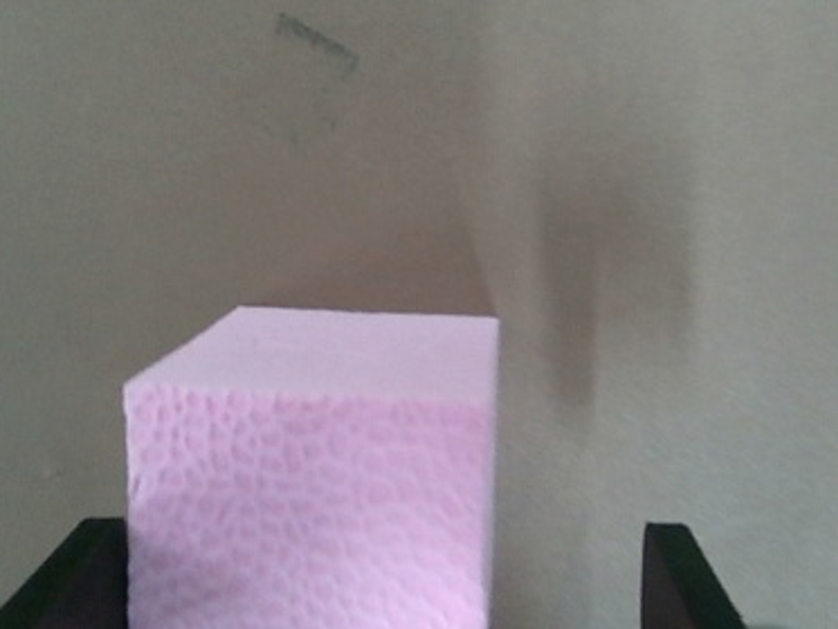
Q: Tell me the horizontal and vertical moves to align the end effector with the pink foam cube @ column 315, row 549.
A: left: 0.9 centimetres, then up: 1.8 centimetres
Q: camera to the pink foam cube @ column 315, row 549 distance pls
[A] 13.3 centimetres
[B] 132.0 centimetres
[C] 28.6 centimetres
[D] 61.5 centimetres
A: A
